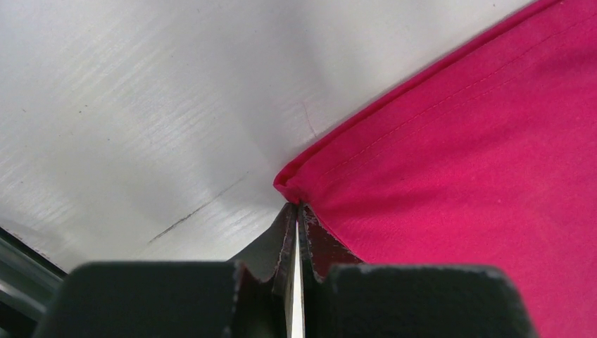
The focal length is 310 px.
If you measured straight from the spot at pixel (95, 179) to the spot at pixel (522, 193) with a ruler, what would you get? 213 mm
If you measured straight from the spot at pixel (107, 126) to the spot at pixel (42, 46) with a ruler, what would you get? 34 mm
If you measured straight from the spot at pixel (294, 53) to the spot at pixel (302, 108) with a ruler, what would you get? 23 mm
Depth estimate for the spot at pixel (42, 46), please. 113 mm
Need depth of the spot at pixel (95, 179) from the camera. 135 mm
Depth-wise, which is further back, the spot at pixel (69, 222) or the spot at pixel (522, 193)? the spot at pixel (522, 193)
